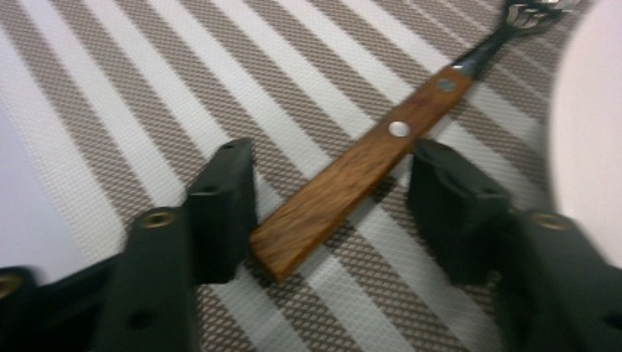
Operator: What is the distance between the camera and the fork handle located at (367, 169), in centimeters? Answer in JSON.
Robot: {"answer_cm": 9.9}
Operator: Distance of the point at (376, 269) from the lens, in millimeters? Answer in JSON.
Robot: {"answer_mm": 97}
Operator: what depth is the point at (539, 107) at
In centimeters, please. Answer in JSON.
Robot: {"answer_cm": 12.1}
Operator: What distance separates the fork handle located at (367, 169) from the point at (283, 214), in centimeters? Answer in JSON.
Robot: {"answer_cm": 3.0}
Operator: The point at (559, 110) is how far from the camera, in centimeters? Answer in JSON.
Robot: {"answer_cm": 7.8}
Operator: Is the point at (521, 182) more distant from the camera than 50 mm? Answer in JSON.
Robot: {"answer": true}
